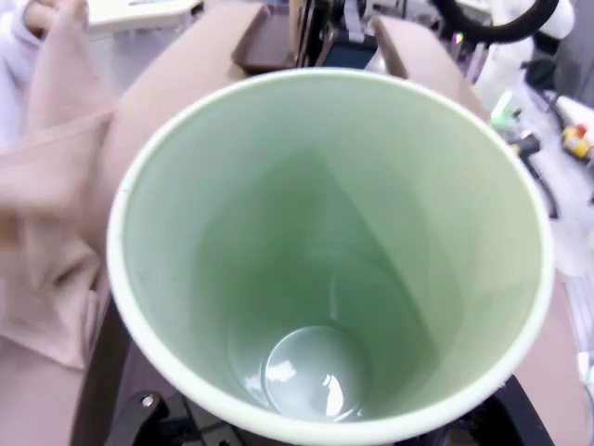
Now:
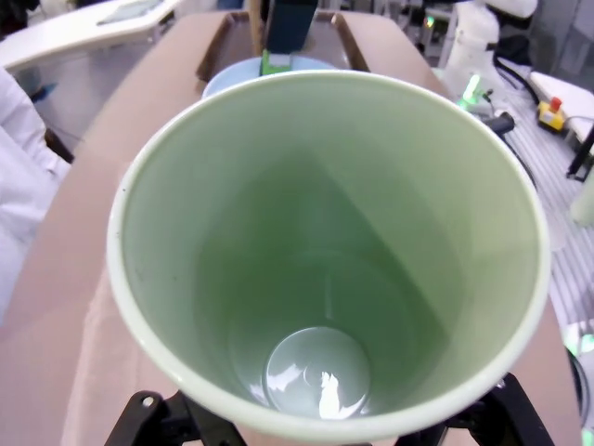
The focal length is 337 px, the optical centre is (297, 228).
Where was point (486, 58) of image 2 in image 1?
[519, 76]
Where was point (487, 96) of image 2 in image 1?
[516, 115]
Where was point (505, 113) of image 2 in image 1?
[531, 135]
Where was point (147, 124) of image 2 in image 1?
[174, 103]
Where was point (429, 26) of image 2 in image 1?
[457, 42]
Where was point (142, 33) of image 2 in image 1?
[172, 18]
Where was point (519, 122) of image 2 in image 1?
[544, 145]
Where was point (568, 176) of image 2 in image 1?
[589, 203]
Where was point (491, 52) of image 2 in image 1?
[524, 71]
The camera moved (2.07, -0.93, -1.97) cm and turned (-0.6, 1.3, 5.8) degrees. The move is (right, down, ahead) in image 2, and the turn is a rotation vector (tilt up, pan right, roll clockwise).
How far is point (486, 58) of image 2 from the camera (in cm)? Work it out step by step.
Same point in image 1: (519, 76)
Lens distortion: too large to triangulate
Depth ≈ 69.6 cm
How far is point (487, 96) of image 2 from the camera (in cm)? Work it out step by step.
Same point in image 1: (516, 115)
Lens distortion: too large to triangulate
Depth ≈ 75.6 cm
